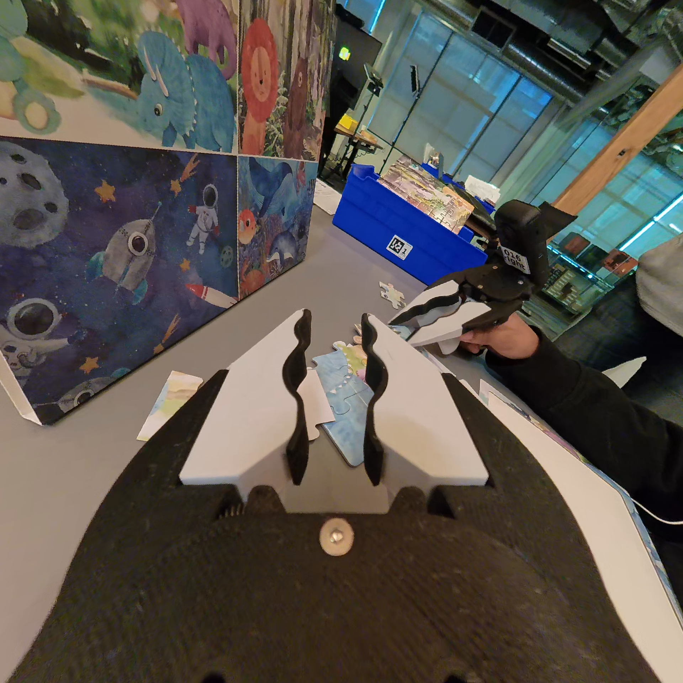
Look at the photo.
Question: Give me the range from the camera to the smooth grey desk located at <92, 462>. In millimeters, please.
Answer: 128 mm

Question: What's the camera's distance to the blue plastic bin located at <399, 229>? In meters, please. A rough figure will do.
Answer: 0.51 m

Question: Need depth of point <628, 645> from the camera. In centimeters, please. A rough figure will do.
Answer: 4 cm

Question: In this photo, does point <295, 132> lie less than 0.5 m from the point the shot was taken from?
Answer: yep

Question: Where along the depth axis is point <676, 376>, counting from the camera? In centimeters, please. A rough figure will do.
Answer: 81 cm

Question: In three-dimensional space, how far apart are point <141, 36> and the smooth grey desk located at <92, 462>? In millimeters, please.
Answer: 179 mm

